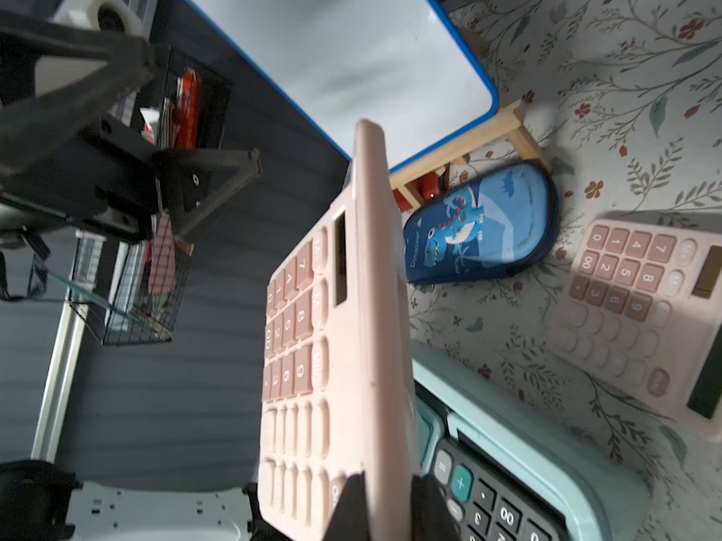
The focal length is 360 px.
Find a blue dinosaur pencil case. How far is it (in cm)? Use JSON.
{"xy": [485, 230], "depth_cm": 38.9}
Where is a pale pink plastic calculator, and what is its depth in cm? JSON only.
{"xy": [669, 316], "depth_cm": 26.0}
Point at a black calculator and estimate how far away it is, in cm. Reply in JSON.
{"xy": [510, 528], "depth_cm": 22.6}
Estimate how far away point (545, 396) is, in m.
0.347
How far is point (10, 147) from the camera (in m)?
0.151
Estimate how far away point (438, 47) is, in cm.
30.1
